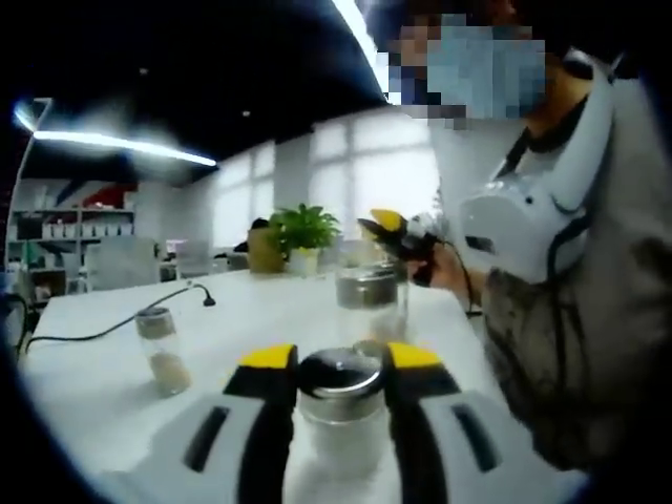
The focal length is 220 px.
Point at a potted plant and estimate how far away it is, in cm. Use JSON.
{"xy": [307, 230], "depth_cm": 108.0}
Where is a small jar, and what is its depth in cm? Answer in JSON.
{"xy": [179, 380], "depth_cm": 15.2}
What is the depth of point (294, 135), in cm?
308.7
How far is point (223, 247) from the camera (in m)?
3.846
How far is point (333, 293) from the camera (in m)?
0.649
